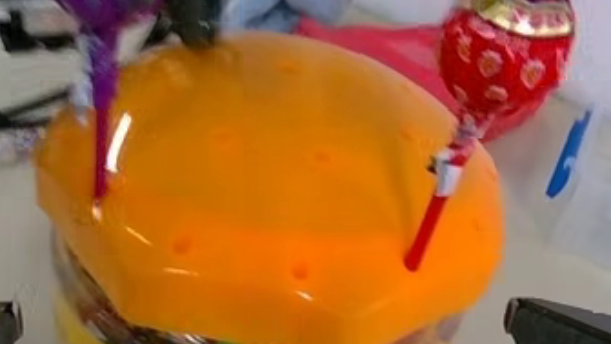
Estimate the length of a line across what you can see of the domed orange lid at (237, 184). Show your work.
Physical span ≈ 12.4 cm
Opposite edges: (41, 146), (500, 237)
Span in the image = √((500 − 41)² + (237 − 146)²) = 468 px
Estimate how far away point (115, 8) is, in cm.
14.4
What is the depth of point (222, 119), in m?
0.18
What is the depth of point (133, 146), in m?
0.18
